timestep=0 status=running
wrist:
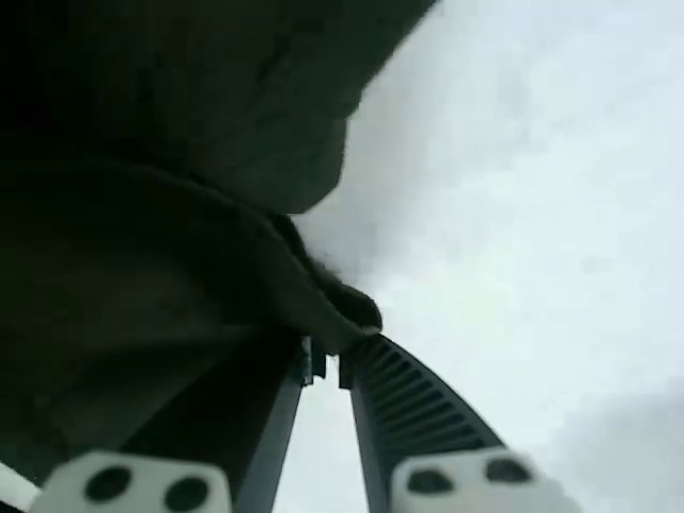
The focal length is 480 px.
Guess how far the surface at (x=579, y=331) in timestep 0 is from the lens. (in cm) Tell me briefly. Close to 13.1 cm.
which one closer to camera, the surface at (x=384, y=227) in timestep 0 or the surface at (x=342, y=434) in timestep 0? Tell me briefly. Looks like the surface at (x=384, y=227) in timestep 0.
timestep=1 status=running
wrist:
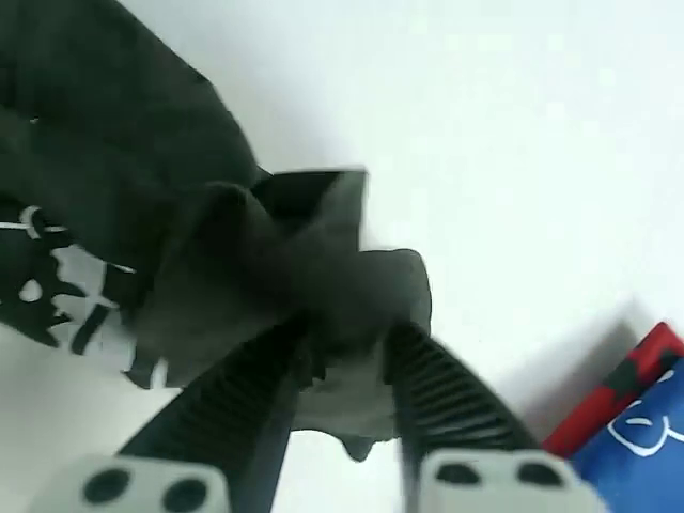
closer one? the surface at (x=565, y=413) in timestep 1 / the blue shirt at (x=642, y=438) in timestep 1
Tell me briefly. The blue shirt at (x=642, y=438) in timestep 1, I think.
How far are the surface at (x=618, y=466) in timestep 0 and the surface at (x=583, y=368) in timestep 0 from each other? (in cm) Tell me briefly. 5.3 cm
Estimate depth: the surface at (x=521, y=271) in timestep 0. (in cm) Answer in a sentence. I'd estimate 12.2 cm.
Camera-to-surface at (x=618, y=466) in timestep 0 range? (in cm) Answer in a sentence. I'd estimate 16.4 cm.
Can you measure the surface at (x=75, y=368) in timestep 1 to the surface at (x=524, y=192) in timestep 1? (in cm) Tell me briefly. 25.4 cm or so.
